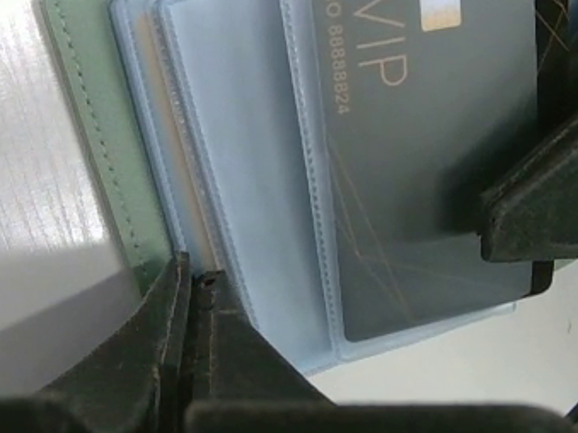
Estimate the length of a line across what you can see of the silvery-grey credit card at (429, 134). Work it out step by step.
Real span ~ 4.7 cm
Opposite edges: (327, 144), (536, 124)
Span in pixels = sqrt((536 - 327)**2 + (144 - 124)**2) = 210 px
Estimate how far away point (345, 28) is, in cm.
13.0
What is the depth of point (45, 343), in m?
0.137
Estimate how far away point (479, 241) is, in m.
0.152
